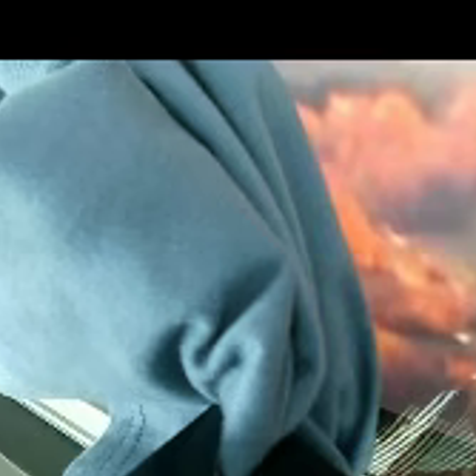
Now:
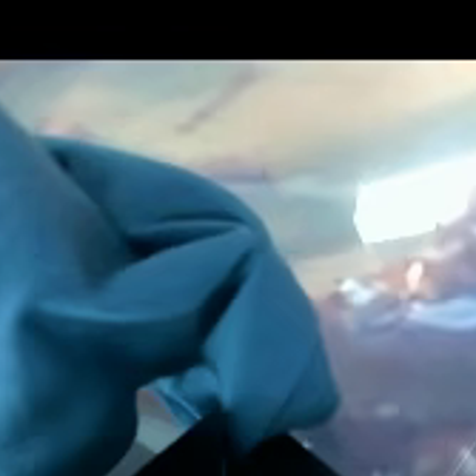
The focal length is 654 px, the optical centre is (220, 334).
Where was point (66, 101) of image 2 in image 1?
out of view
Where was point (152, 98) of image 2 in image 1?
out of view
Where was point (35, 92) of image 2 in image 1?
out of view
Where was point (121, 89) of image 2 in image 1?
out of view
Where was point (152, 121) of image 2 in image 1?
out of view
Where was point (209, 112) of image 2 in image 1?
out of view
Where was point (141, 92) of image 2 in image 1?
out of view
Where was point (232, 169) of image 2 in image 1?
out of view
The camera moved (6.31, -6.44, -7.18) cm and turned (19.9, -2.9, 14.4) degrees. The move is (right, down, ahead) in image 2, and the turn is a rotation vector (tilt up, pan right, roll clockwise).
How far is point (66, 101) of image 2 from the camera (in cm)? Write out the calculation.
Same point in image 1: out of view, so can't triangulate
Estimated depth: about 19.5 cm
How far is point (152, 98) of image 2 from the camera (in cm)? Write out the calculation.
Same point in image 1: out of view, so can't triangulate
Estimated depth: about 17.5 cm
